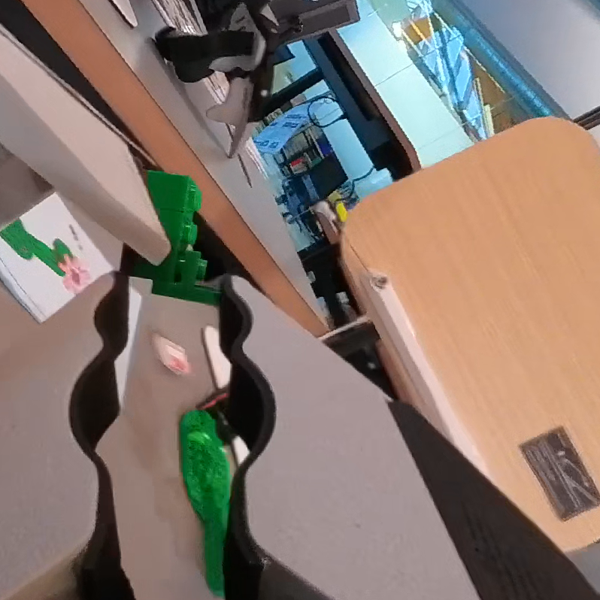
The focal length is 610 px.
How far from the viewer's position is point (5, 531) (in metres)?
0.066

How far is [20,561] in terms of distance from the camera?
63 millimetres

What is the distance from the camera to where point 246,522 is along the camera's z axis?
0.242 ft

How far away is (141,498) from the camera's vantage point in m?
0.333

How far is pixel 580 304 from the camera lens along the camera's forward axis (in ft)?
1.891

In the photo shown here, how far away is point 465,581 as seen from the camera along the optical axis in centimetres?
7.2
